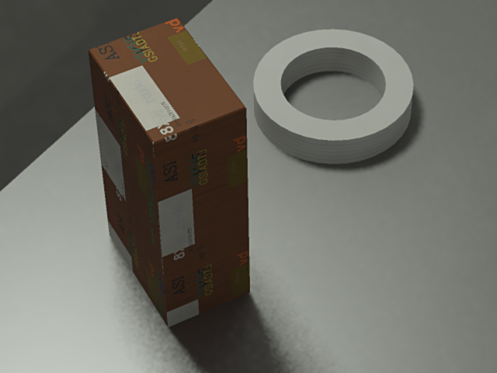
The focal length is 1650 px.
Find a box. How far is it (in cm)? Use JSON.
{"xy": [173, 169], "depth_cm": 97.3}
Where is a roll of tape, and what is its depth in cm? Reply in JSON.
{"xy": [326, 133], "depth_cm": 116.0}
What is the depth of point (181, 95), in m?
0.975
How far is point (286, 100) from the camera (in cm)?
118.3
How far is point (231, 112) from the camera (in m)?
0.965
